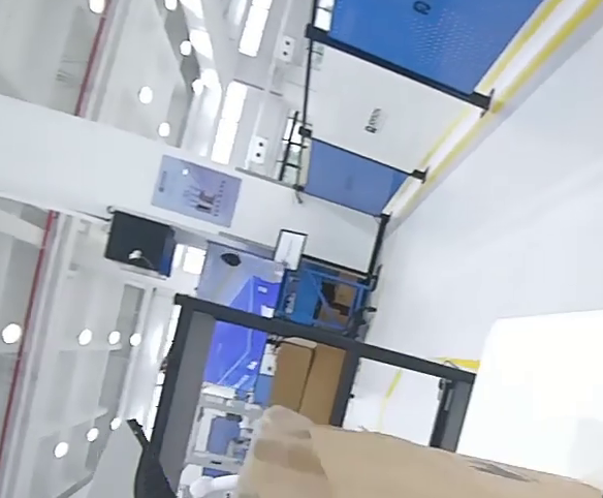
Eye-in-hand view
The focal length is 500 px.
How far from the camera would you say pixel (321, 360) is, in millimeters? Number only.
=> 970
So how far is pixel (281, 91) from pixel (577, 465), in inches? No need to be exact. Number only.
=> 221
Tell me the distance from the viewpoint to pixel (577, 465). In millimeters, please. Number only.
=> 392
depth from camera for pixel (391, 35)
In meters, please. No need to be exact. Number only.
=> 3.12
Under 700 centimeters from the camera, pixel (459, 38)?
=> Yes.
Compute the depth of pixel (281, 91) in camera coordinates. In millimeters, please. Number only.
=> 5696
